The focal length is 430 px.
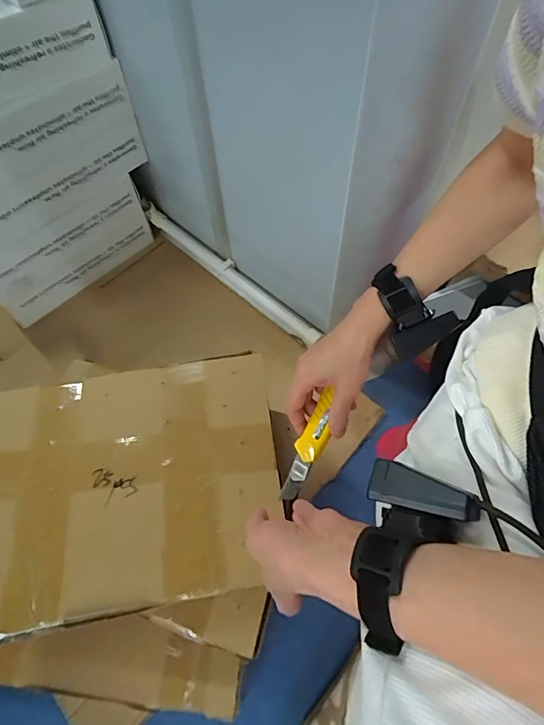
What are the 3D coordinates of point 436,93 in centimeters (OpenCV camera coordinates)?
(15.4, -25.1, 35.7)

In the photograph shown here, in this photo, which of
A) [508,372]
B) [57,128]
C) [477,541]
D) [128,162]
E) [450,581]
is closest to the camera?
[450,581]

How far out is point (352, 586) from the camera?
11.46 inches

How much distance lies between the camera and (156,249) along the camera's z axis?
95.2cm

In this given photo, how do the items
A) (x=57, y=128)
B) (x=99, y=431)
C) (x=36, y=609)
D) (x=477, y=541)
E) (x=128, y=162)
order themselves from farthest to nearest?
(x=128, y=162) > (x=57, y=128) > (x=99, y=431) > (x=36, y=609) > (x=477, y=541)

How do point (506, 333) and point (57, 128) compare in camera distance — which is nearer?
point (506, 333)

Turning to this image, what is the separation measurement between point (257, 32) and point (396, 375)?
592 mm

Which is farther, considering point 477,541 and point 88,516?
point 88,516

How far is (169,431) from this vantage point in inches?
20.89

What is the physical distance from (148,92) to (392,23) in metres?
0.59

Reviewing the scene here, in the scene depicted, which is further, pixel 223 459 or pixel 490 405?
pixel 223 459

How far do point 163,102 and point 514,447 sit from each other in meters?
0.82

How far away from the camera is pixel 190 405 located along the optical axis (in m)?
0.55

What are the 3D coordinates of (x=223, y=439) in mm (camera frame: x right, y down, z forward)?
(-57, 84, 526)

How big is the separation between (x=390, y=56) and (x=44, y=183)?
60.0 cm

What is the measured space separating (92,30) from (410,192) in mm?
560

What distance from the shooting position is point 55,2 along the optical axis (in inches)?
20.99

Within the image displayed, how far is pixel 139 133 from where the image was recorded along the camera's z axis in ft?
2.49

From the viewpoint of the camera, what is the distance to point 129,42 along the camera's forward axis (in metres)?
0.66

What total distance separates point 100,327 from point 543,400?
785 millimetres

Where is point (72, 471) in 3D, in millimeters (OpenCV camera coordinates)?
(-224, 117, 514)

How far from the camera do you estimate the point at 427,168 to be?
436 mm

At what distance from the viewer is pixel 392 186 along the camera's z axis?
43.8cm
